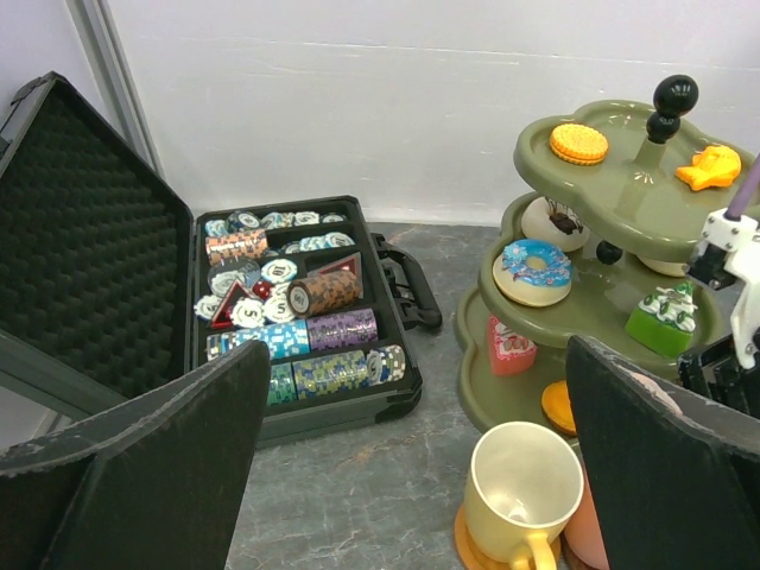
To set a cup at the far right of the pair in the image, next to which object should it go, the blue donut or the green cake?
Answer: the green cake
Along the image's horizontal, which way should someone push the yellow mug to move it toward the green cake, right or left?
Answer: right
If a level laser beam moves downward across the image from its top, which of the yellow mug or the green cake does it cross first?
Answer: the green cake
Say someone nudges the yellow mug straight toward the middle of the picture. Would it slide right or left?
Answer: left
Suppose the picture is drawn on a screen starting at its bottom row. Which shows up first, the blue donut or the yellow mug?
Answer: the yellow mug
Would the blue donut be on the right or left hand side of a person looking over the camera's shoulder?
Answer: right
